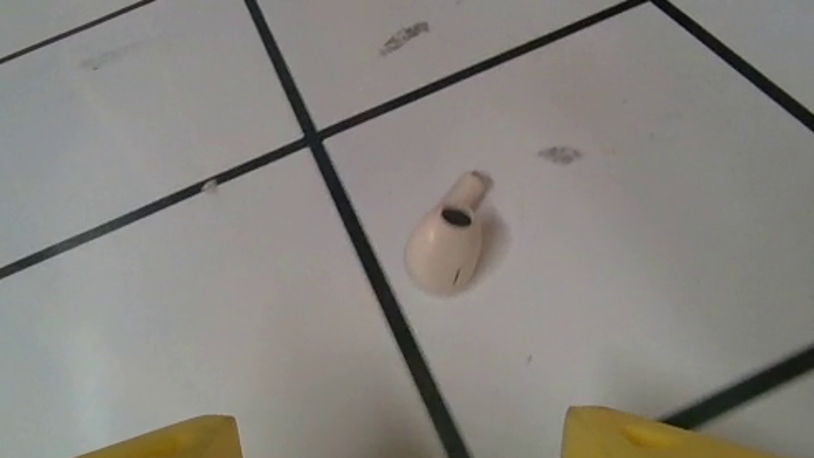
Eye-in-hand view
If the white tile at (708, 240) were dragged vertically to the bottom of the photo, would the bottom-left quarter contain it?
no
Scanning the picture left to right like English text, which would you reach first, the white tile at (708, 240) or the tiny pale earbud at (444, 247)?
the tiny pale earbud
